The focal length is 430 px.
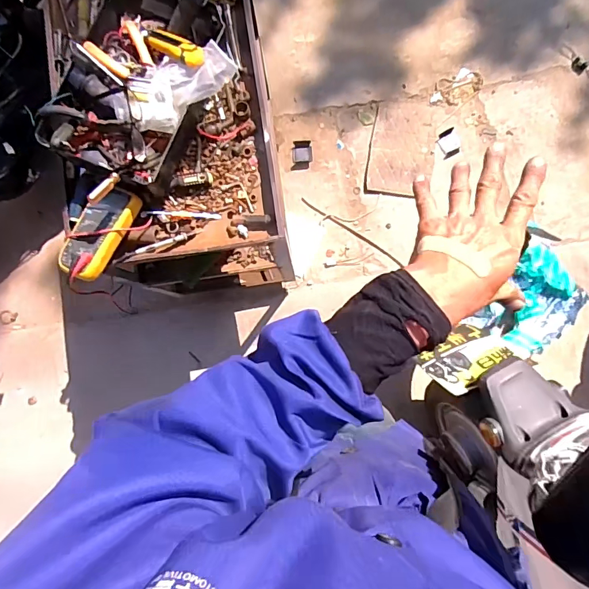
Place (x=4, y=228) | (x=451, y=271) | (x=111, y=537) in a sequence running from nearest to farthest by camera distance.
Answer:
(x=111, y=537) → (x=451, y=271) → (x=4, y=228)

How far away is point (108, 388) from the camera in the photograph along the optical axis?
144.1cm

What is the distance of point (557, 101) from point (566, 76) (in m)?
0.086

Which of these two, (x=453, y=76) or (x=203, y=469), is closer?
(x=203, y=469)

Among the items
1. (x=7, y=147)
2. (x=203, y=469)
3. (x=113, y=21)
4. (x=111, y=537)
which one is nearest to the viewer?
(x=111, y=537)

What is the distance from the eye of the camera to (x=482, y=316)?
52.36 inches

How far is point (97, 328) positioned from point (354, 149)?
3.458 ft

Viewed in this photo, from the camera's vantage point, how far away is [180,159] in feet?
2.611

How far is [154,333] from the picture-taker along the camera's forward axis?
4.756 feet

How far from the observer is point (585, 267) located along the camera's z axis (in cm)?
132.8

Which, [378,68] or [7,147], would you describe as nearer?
[7,147]

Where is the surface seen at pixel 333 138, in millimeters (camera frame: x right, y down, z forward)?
(133, -533, 1458)

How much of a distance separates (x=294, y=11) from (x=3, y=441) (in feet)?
5.672

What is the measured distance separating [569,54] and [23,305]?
2008 mm

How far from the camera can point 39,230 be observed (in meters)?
1.496

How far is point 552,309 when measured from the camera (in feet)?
4.326

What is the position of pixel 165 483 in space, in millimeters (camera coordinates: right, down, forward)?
(-75, 110, 247)

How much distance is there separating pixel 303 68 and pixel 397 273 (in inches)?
53.32

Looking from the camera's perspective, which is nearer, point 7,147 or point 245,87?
point 245,87

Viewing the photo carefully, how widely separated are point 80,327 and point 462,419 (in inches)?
47.60

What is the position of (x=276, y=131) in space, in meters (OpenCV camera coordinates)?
(-0.060, -0.537, 1.400)

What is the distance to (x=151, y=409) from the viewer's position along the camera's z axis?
29.9 centimetres

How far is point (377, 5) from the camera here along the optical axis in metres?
1.423
